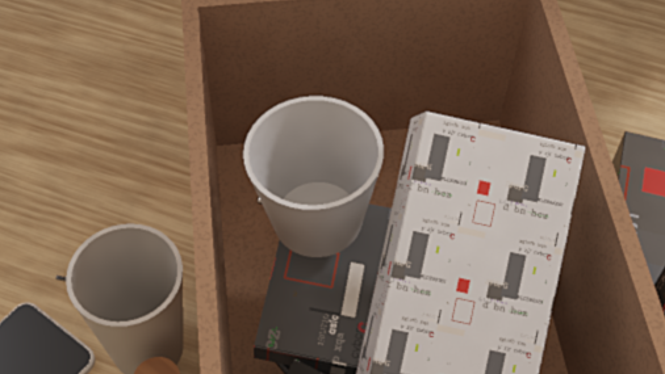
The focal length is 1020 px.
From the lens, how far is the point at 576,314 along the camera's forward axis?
0.70 metres

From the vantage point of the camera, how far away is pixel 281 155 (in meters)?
0.67

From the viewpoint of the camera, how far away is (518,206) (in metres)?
0.58

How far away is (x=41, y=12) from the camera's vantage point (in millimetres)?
923

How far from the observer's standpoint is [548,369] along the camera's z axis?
2.428 feet

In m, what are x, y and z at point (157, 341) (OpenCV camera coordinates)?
(-0.115, 0.102, 0.674)

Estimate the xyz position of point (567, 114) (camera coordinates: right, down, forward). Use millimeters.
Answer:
(156, -48, 679)

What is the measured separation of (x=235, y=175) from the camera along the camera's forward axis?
32.53 inches

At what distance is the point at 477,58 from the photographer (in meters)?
0.79

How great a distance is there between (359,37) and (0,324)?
33.6cm

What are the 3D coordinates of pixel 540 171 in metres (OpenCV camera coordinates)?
(0.119, -0.009, 0.583)

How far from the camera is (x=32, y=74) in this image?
884 millimetres

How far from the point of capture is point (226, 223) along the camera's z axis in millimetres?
801
